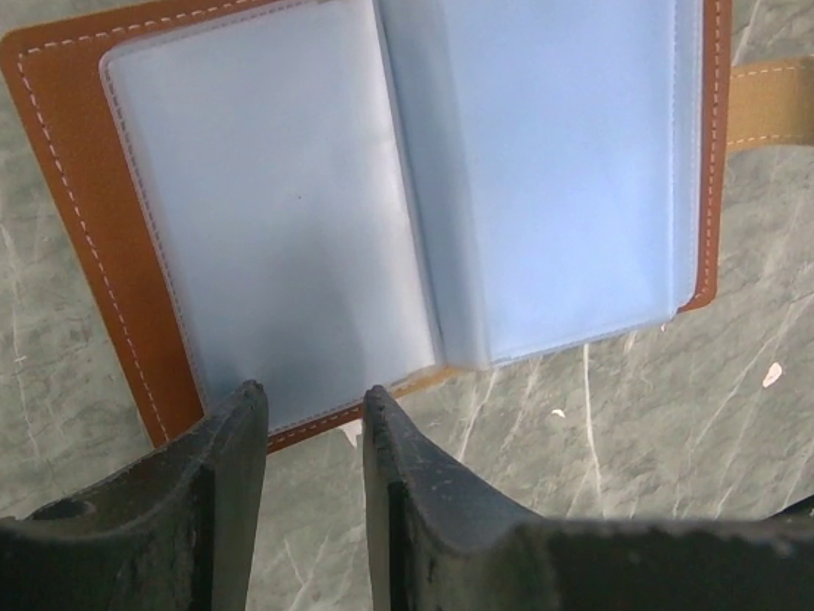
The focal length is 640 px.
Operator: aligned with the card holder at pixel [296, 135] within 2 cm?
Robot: no
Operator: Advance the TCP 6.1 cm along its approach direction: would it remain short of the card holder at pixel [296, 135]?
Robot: no
